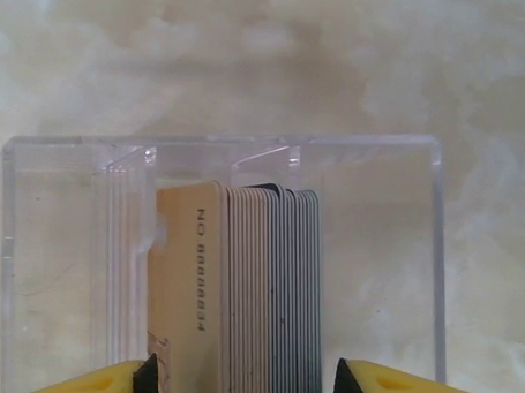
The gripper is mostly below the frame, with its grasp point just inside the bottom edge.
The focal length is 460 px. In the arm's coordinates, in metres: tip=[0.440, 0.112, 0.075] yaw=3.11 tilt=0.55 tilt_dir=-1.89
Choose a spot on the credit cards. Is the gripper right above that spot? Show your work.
Credit cards: at (255, 323)
Going straight down, the gripper lands at: (246, 382)
Gap right in the picture ≈ 0.001 m
Gap up in the picture ≈ 0.013 m
Picture right, in the arm's axes = (cos(yaw), sin(yaw)) = (cos(3.11), sin(3.11)) = (-1.000, 0.032)
Picture up, in the arm's axes = (-sin(yaw), cos(yaw)) = (-0.032, -1.000)
Move = gap right × picture right + gap up × picture up = 0.001 × (-1.000, 0.032) + 0.013 × (-0.032, -1.000) = (-0.001, -0.013) m
Target = tip + move = (0.440, 0.112) + (-0.001, -0.013) = (0.439, 0.099) m
Length of the move = √((-0.001)² + (-0.013)²) = 0.013 m
Lined up (within 0.02 m)? 0.013 < 0.02, so yes
